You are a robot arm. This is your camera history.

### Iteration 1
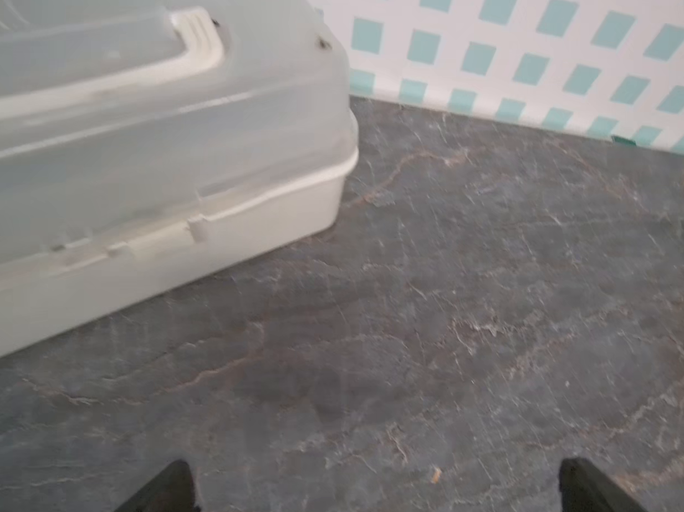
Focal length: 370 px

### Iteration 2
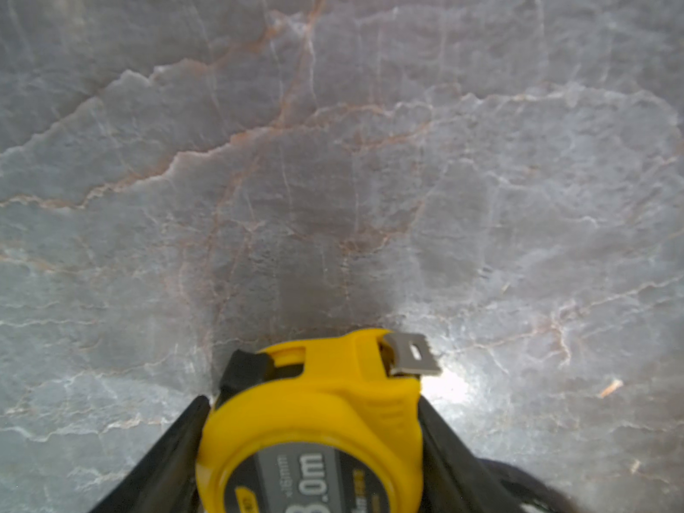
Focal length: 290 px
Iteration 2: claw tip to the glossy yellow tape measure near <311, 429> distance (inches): 1.4
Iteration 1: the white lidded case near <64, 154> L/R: left
